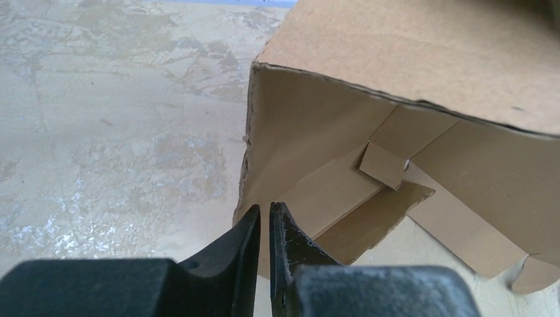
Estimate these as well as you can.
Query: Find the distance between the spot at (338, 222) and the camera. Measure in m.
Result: Maybe 0.328 m.
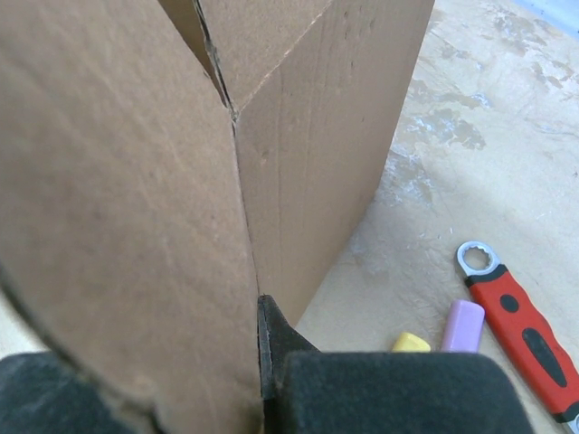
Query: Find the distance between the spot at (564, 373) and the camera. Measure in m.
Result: Maybe 0.278 m.
